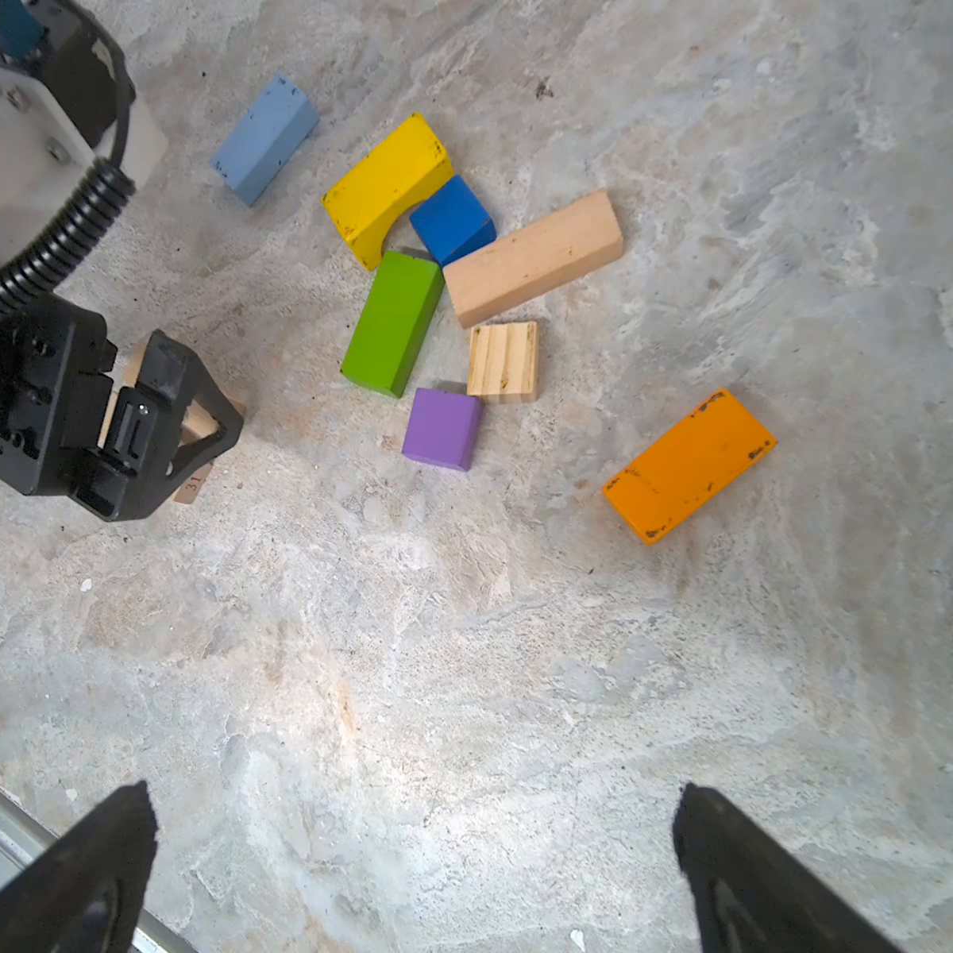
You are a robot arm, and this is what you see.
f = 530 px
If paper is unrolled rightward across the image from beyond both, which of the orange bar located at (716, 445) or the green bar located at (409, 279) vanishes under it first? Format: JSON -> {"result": "the green bar"}
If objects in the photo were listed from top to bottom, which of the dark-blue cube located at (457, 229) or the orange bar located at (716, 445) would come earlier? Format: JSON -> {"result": "the dark-blue cube"}
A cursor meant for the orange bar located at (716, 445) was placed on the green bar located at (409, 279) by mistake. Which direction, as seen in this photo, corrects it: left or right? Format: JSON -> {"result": "right"}
